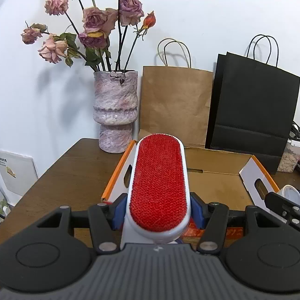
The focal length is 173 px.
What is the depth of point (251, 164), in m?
0.414
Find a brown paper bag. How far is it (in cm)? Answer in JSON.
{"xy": [176, 103], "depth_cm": 47.2}
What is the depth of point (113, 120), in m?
0.446
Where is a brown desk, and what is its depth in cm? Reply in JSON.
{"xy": [67, 175], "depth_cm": 39.2}
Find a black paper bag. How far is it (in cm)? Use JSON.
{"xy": [252, 111], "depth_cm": 41.4}
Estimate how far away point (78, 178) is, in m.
0.387
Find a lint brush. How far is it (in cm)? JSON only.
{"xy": [158, 184], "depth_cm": 14.2}
